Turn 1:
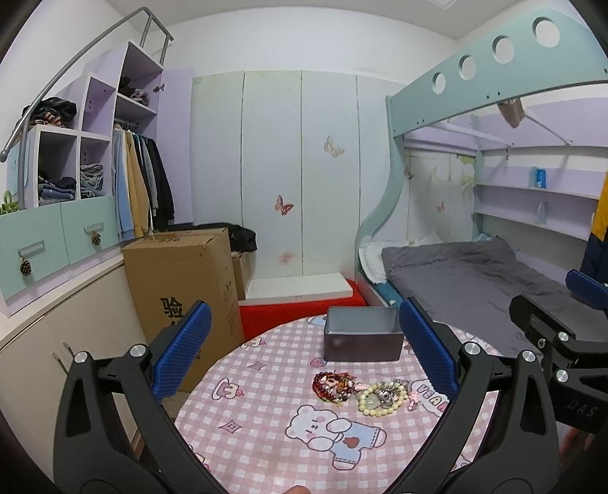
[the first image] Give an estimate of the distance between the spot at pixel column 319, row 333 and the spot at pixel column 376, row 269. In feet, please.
3 feet.
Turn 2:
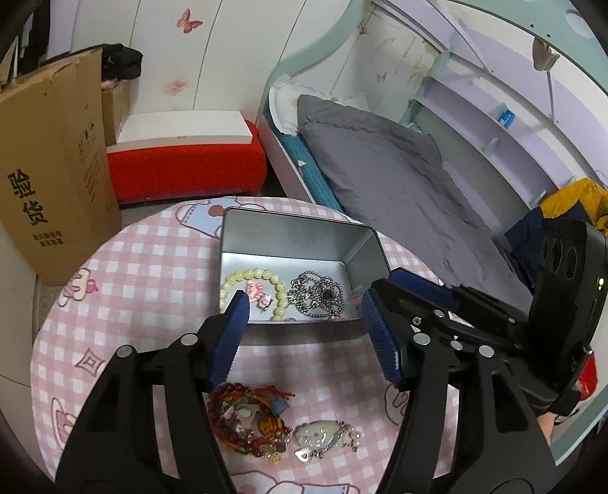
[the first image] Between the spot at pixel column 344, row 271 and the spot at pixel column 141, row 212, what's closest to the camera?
The spot at pixel column 141, row 212.
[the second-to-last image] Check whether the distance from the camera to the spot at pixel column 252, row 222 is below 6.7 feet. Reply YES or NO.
YES.
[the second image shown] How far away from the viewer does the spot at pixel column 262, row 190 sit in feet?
4 feet.
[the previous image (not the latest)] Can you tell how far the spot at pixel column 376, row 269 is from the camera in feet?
5 feet.
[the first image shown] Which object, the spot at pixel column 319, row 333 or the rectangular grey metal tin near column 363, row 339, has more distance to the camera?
The spot at pixel column 319, row 333.
